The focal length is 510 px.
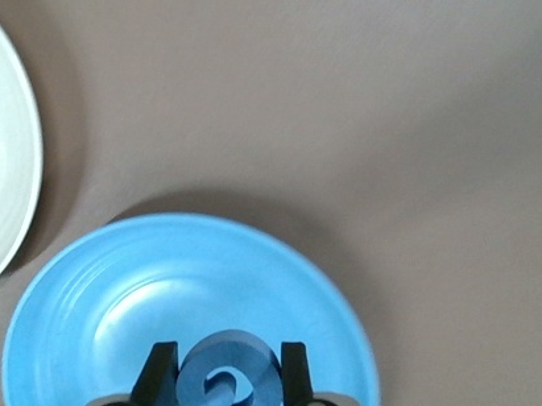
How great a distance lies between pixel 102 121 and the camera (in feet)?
0.870

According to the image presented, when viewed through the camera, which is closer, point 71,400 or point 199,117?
point 199,117

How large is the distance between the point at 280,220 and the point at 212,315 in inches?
2.50

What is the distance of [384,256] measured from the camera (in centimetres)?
27.0

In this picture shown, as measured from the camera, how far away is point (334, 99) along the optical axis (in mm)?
254

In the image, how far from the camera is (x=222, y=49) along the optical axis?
0.830 ft

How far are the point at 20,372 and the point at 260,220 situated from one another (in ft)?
0.508

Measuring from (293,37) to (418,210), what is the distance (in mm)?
108

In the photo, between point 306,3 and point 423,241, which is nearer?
point 306,3

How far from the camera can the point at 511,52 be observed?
0.244m

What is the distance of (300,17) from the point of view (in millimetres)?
247

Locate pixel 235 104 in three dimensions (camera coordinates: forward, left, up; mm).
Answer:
(258, 18, 50)

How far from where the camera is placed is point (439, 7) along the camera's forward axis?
0.241 meters

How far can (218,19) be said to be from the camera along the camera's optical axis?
0.250m

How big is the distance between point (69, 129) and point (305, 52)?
130mm

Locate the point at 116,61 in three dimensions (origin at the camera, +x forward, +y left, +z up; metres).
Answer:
(0.258, 0.079, 0.073)

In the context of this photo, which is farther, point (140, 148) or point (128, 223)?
point (140, 148)

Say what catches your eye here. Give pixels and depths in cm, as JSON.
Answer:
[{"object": "round blue plate", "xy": [99, 301], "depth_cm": 28.0}]
